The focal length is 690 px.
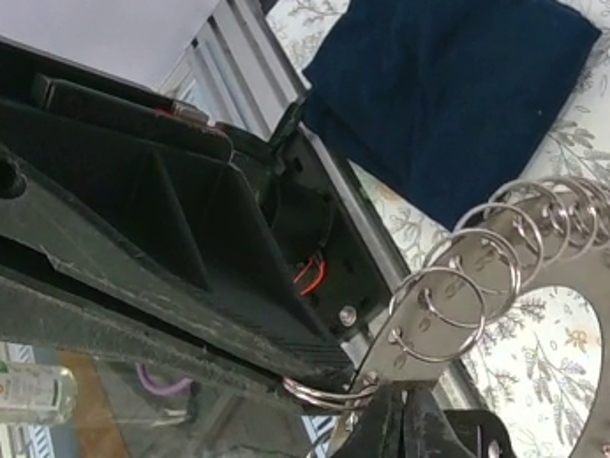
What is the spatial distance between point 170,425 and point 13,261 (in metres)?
0.518

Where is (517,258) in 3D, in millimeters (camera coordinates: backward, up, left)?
(-160, -7, -51)

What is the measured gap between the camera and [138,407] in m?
0.682

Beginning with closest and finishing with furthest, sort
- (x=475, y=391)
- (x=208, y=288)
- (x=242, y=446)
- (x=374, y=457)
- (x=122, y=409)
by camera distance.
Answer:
(x=374, y=457), (x=208, y=288), (x=475, y=391), (x=242, y=446), (x=122, y=409)

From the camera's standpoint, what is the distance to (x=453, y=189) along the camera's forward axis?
1.504ft

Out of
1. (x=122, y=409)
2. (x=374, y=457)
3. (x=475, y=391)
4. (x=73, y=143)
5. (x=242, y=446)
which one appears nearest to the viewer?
(x=374, y=457)

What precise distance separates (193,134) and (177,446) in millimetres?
492

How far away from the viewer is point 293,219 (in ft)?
1.693

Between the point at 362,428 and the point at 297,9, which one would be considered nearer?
the point at 362,428

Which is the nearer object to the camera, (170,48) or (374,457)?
(374,457)

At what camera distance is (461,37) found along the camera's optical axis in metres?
0.463

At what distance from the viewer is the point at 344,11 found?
56.1cm

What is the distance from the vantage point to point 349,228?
524 mm

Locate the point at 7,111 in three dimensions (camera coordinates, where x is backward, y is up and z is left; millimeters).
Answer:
(-167, 25, 65)

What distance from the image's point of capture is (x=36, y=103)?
0.182 meters

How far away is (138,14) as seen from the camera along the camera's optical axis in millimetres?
738

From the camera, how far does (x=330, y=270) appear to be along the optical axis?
0.528m

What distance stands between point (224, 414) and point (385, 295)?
19.6 cm

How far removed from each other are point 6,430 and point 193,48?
0.501 metres

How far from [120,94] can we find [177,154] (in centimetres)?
2.2

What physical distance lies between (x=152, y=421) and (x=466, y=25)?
44.9 centimetres

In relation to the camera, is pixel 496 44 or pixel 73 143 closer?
pixel 73 143

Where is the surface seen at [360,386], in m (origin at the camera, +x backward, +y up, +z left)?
(-0.148, -0.034, -0.012)
